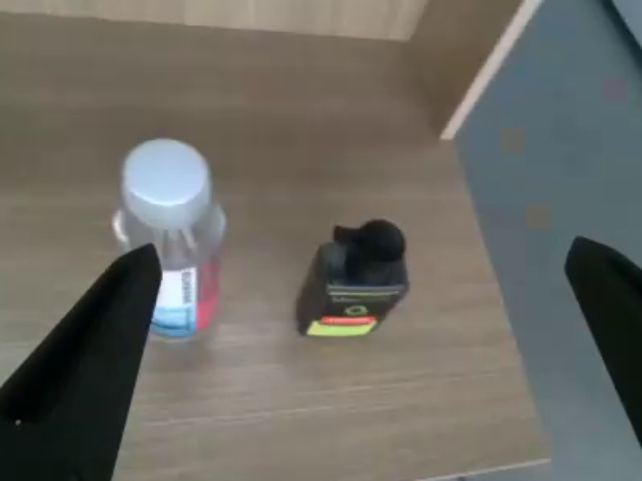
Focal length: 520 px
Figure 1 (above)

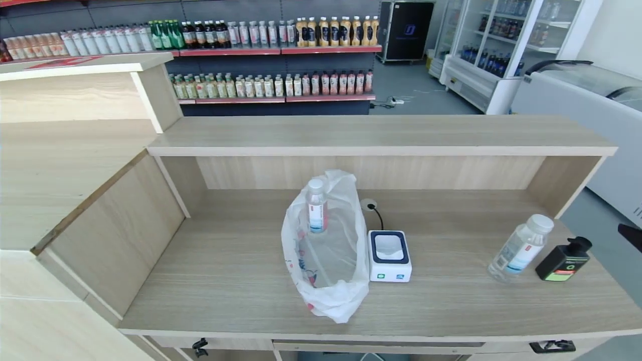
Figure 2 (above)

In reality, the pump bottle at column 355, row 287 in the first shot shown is 3 in wide.
